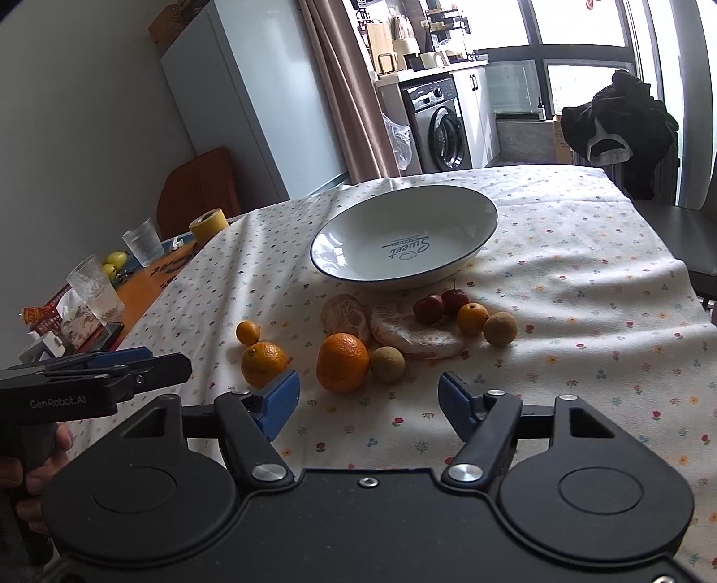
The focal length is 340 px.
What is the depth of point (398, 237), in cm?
39.6
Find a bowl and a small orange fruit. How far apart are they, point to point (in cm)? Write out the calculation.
Bowl: pixel (409, 237), depth ≈ 39.1 cm
Small orange fruit: pixel (471, 316), depth ≈ 24.5 cm
Difference across the image ≈ 8.9 cm
Depth difference = 39.1 − 24.5 = 14.6 cm
Total distance = √(difference across the image² + depth difference²) = √(8.9² + 14.6²) = 17.1 cm
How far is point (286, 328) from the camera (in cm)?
32.8
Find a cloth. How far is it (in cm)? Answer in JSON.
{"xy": [616, 328], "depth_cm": 20.7}
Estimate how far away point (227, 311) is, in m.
0.364
